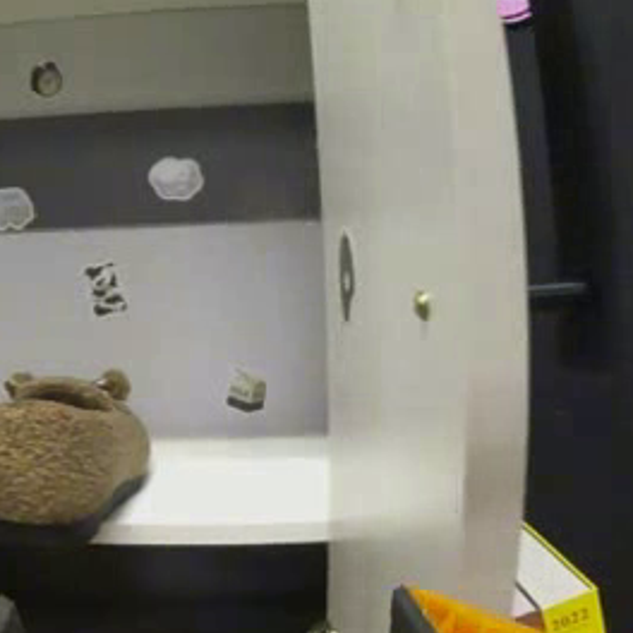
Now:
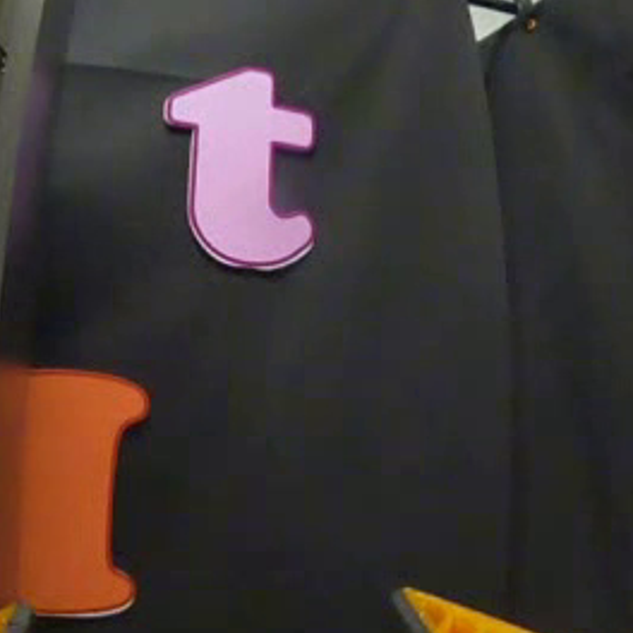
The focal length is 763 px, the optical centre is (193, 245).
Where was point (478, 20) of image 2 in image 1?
out of view
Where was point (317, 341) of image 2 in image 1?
[569, 90]
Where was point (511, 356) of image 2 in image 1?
out of view
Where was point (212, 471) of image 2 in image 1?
hidden
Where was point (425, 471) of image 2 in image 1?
out of view
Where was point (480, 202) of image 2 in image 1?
out of view
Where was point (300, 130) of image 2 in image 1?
out of view
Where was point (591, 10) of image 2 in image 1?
out of view
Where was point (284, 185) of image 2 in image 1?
out of view
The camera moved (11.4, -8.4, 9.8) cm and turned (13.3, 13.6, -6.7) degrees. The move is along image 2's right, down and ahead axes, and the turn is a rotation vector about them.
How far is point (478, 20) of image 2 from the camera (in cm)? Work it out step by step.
In image 1: out of view, so can't triangulate
Estimated depth ≈ 105.1 cm
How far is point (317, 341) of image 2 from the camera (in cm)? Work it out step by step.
In image 1: (569, 90)
Lens distortion: too large to triangulate
Estimated depth ≈ 81.2 cm
